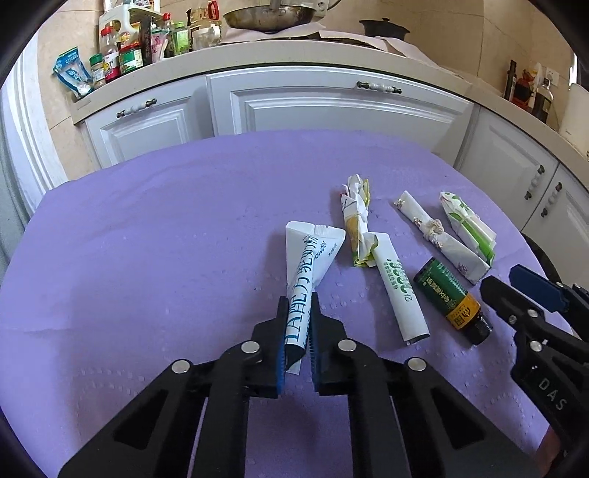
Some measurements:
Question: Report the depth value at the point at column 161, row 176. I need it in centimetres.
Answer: 24.1 centimetres.

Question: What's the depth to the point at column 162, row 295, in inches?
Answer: 5.3 inches.

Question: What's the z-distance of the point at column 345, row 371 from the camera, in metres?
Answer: 0.069 metres.

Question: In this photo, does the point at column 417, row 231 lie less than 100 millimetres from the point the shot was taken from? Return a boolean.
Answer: False

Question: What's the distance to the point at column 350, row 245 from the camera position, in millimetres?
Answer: 168 millimetres.

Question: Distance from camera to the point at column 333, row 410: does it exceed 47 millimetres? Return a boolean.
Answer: True

